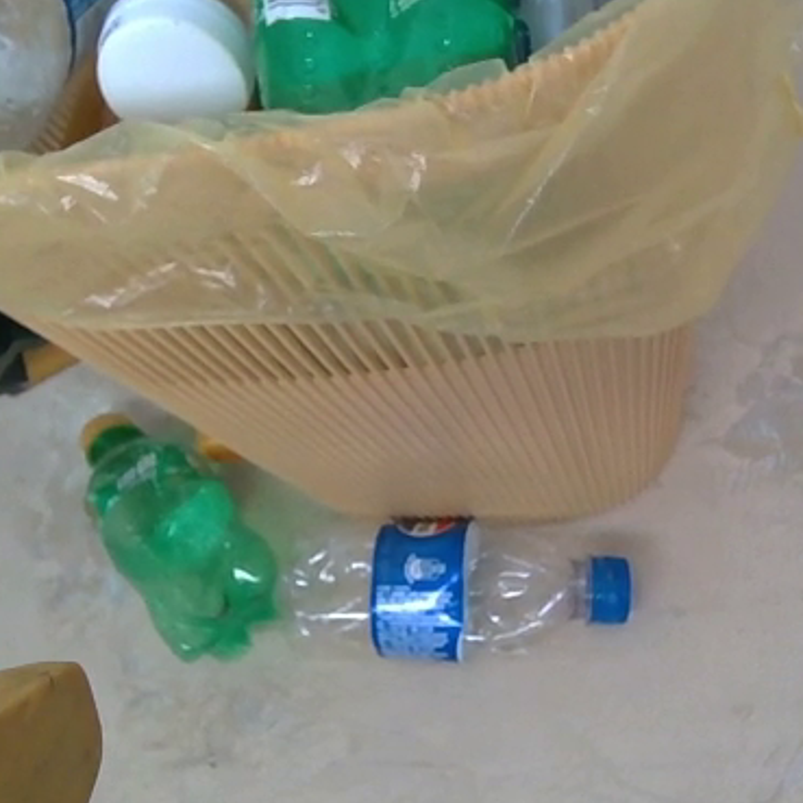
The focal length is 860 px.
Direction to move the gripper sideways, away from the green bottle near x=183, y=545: right.
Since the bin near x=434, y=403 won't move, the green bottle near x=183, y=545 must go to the right in the image to meet it.
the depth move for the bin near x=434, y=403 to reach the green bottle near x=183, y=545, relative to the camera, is farther
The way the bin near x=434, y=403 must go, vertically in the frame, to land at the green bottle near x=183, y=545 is down.
